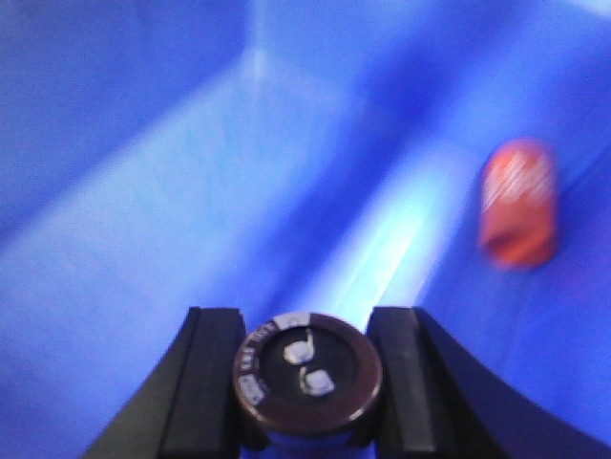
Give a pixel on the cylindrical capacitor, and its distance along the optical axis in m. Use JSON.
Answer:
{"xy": [307, 376], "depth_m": 0.087}

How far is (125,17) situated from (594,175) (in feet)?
1.022

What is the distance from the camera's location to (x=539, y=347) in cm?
27.2

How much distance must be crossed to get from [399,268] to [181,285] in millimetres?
145

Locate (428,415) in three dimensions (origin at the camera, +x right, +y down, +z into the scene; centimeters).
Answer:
(2.1, 3.5, 8.1)

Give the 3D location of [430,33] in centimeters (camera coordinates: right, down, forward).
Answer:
(9.1, -13.0, 34.4)

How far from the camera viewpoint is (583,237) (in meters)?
0.311

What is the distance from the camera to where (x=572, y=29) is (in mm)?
286

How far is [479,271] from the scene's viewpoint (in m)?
0.334

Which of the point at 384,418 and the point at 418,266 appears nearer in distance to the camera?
the point at 384,418

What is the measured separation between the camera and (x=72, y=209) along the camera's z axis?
0.310m

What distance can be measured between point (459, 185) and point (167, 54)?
0.786 feet

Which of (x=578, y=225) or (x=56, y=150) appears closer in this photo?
(x=56, y=150)

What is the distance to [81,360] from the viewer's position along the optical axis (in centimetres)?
25.8

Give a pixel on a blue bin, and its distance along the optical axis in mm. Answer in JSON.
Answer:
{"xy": [144, 191], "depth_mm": 333}

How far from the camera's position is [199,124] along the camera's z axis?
0.379 meters

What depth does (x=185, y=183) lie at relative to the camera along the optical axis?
34.2 cm

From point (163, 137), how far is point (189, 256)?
101 millimetres

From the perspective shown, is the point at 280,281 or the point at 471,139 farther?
the point at 471,139
